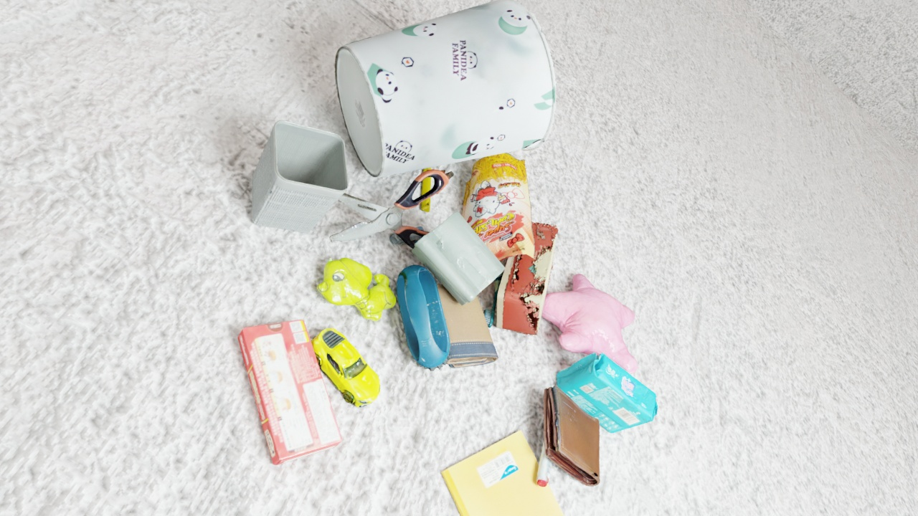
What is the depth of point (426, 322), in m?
0.822
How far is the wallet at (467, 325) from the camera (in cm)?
90.9
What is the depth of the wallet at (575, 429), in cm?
90.1
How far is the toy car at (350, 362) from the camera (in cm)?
78.2
